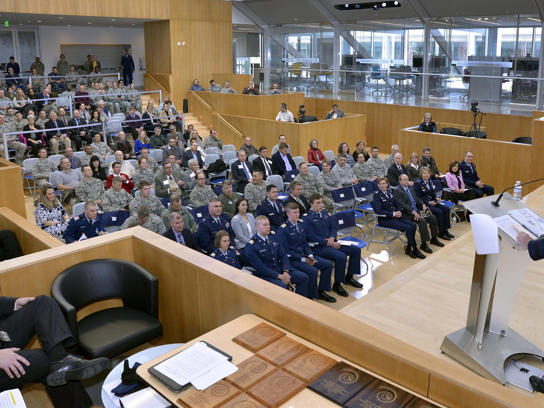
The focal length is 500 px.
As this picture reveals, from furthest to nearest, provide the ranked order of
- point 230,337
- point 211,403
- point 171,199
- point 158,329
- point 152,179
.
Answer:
point 152,179 > point 171,199 > point 158,329 > point 230,337 > point 211,403

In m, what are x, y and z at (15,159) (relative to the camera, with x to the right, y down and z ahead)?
(-4.75, -0.83, 9.52)

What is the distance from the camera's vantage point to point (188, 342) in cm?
251

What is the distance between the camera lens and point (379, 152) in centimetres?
1453

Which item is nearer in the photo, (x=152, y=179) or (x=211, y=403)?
(x=211, y=403)

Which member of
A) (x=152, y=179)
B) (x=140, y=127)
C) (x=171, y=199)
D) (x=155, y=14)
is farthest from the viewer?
(x=155, y=14)

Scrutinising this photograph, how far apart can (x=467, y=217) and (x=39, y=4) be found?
38.6ft

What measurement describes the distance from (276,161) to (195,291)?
647 centimetres

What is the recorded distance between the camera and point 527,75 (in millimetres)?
12836

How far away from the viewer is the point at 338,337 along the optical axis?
7.63 ft

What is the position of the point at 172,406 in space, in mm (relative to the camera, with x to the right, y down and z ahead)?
(-436, 894, 2215)

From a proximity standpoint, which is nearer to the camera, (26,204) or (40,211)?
(40,211)

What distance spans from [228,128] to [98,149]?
460 cm

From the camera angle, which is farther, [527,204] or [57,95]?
[57,95]

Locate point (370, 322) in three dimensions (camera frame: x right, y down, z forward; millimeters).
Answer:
(822, 990, 4082)

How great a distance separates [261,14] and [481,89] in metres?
9.16

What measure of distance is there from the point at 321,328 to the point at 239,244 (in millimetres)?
3593

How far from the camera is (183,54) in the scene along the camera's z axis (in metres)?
16.5

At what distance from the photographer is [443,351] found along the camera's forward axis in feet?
11.4

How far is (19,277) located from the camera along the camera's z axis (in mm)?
3240

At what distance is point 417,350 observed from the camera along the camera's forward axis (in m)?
2.16

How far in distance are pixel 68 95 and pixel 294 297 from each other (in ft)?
40.7

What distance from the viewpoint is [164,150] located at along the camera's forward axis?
9749mm
